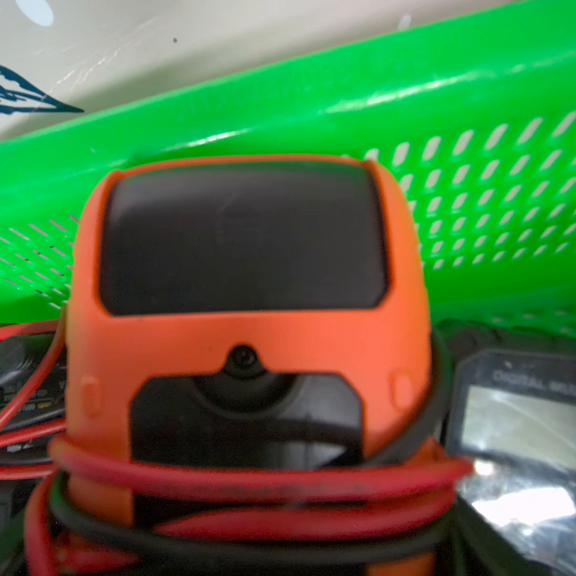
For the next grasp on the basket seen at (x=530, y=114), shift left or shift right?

right

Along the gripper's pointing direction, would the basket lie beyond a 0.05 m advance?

Nope

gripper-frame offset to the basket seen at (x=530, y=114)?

Right 0.070 m, up 0.087 m, forward 0.028 m

